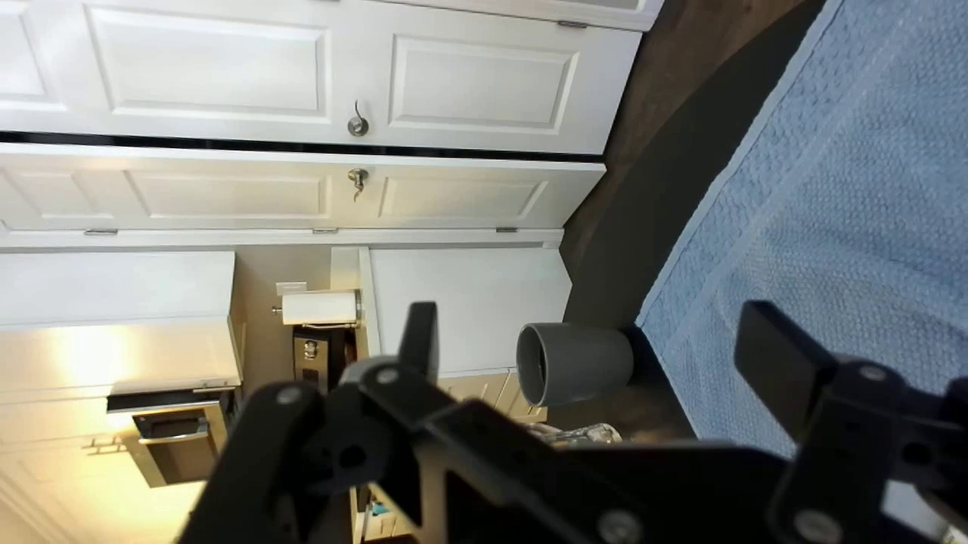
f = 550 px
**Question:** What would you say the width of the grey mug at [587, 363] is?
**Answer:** 8 centimeters.

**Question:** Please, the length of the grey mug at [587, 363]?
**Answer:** 13 centimeters.

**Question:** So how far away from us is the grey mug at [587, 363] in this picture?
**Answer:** 58 centimeters.

